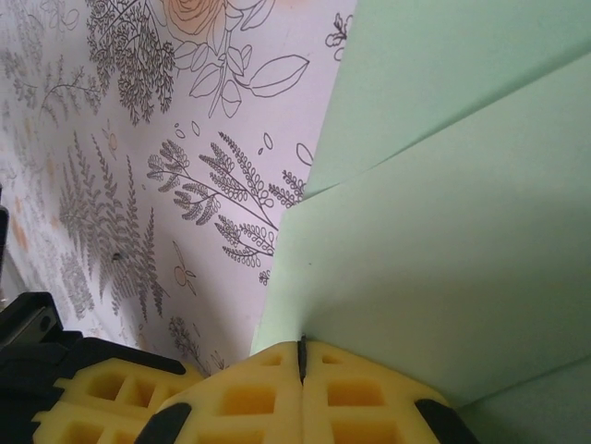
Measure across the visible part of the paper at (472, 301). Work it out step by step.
True size ≈ 4.4 cm
Endpoints: (398, 156), (515, 383)
Size in the image = sqrt((515 - 398)^2 + (383 - 156)^2) = 255 px
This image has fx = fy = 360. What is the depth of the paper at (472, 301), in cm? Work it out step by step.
Depth = focal length * true size / size in the image = 360 * 4.4 / 255 = 6.2 cm
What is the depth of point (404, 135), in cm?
6.7
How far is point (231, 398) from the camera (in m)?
0.07
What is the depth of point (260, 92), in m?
0.09
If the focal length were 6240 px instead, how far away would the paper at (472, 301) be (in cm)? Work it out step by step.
Depth = focal length * true size / size in the image = 6240 * 4.4 / 255 = 107.7 cm
